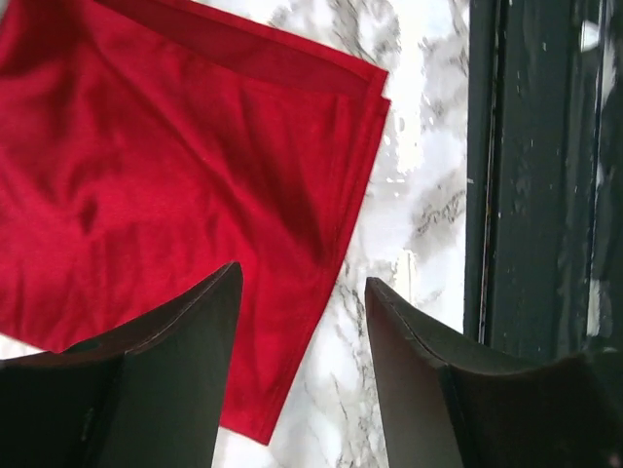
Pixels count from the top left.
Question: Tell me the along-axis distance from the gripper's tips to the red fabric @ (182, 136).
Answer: About 12.3 cm.

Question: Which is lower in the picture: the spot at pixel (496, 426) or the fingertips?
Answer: The spot at pixel (496, 426).

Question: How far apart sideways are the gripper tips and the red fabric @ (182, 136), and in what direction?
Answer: 7.7 cm to the left.

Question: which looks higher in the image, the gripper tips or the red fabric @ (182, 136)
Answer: The red fabric @ (182, 136).

